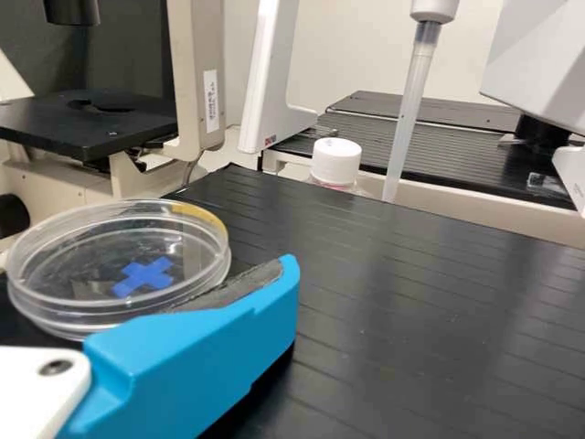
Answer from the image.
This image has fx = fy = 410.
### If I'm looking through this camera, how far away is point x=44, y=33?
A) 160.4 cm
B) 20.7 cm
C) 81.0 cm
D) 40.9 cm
C

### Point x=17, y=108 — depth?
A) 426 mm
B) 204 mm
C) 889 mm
A

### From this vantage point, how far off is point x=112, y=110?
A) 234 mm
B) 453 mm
B

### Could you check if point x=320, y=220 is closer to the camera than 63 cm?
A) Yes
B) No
A

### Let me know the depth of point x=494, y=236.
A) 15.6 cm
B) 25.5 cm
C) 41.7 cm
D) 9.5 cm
B

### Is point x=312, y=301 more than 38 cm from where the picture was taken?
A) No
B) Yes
A

